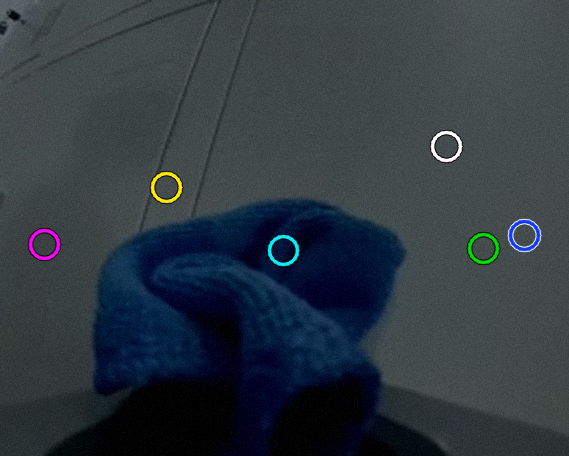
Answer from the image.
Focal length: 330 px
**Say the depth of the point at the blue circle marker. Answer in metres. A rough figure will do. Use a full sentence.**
The camera is separated from the point at the blue circle marker by 0.09 meters.

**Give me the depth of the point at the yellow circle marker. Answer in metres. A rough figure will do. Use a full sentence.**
The z-distance from the camera to the point at the yellow circle marker is 0.16 meters.

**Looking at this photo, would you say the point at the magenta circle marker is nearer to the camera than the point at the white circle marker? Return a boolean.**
false

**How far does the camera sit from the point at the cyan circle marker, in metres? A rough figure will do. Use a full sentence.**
The point at the cyan circle marker lies at roughly 0.10 meters from the camera.

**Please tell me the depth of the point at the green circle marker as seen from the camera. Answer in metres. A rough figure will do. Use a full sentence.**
Measured from the camera, the point at the green circle marker is 0.10 meters away.

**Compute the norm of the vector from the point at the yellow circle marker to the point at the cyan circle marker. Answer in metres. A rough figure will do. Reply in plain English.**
Straight-line distance, the point at the yellow circle marker to the point at the cyan circle marker: 0.09 meters.

